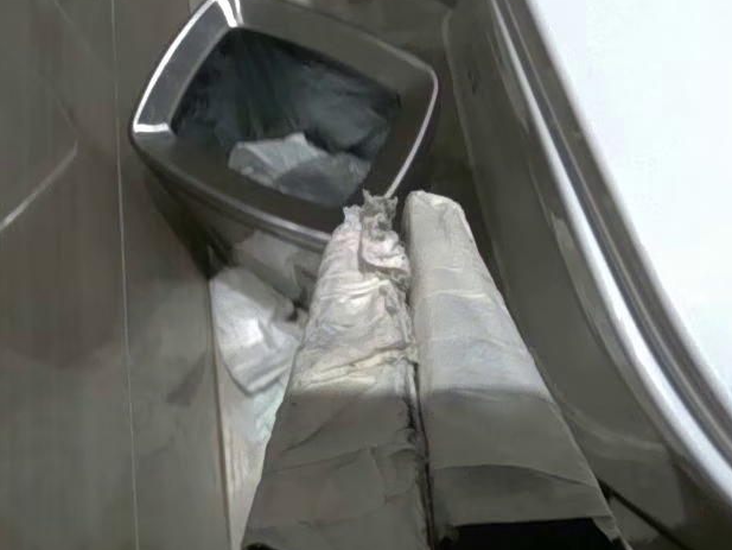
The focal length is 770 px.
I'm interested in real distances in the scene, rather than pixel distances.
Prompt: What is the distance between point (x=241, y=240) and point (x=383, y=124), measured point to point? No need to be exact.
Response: 17 cm

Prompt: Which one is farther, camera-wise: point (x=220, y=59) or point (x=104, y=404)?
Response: point (x=220, y=59)

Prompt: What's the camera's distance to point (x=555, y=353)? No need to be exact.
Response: 80 cm

